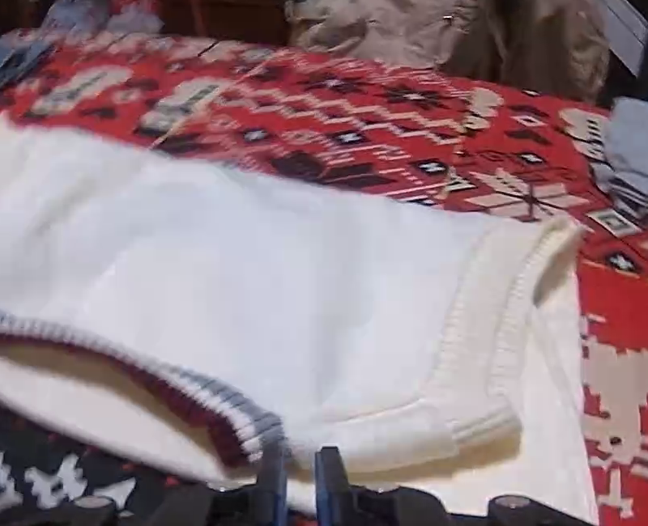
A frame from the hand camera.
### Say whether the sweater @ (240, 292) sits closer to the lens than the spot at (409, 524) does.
no

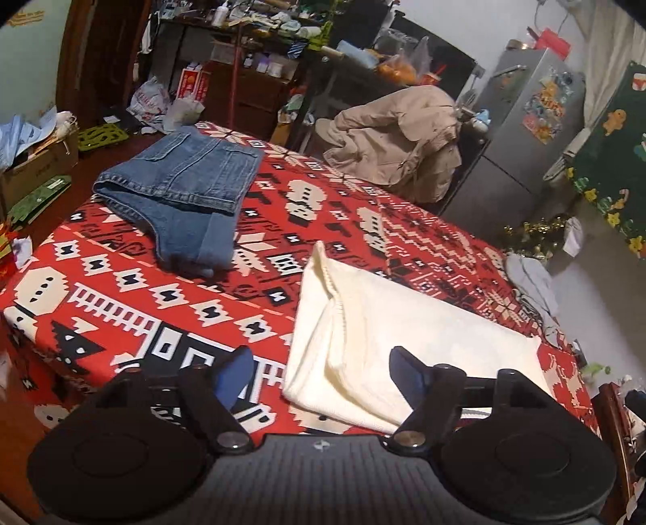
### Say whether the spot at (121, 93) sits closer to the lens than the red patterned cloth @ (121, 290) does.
no

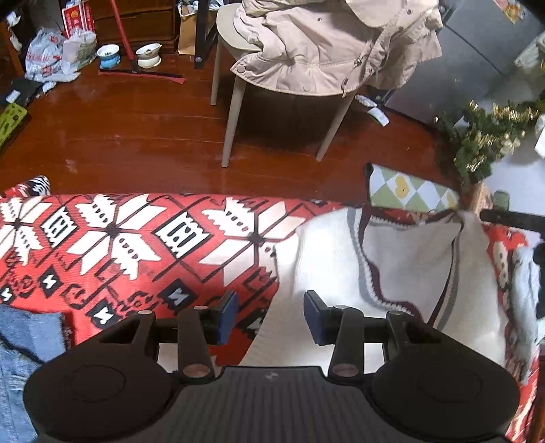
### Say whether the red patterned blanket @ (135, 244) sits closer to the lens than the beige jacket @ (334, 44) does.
yes

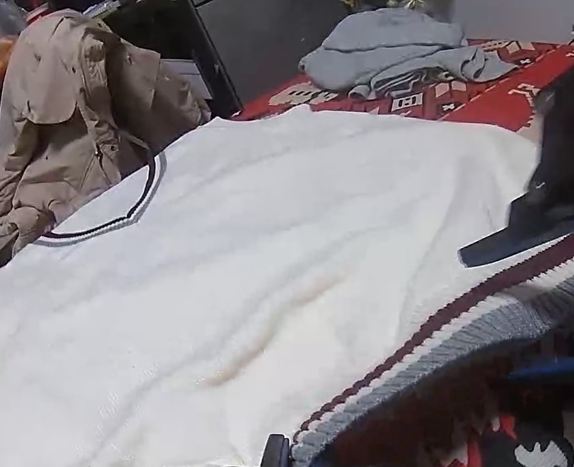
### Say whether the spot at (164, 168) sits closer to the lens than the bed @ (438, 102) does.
no

